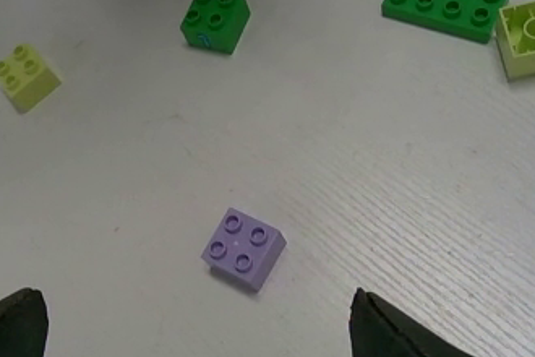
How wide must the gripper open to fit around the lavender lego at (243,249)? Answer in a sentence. It's about 1.4 in across.
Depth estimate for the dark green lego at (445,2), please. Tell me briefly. Close to 13.9 in.
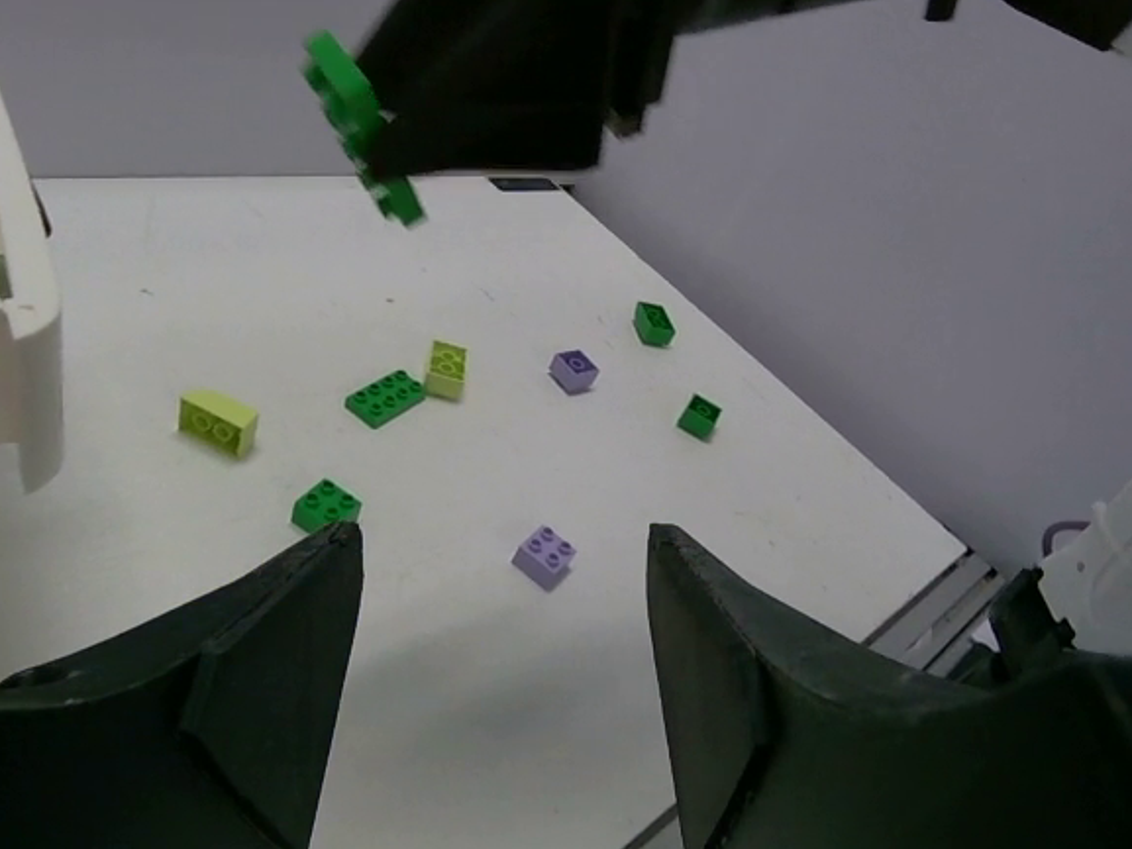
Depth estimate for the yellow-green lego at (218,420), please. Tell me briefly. Close to 20.3 in.
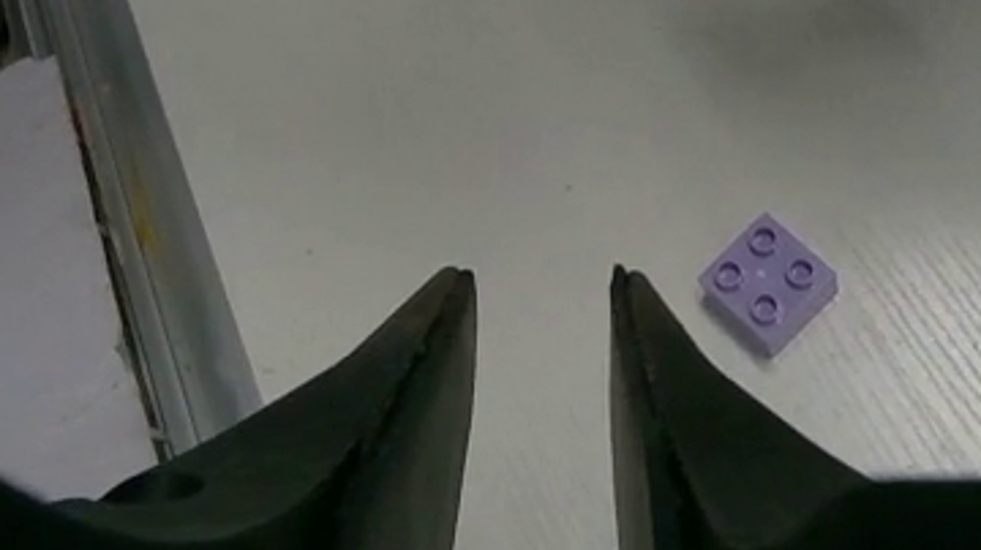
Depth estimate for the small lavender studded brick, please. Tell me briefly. Close to 13.3 in.
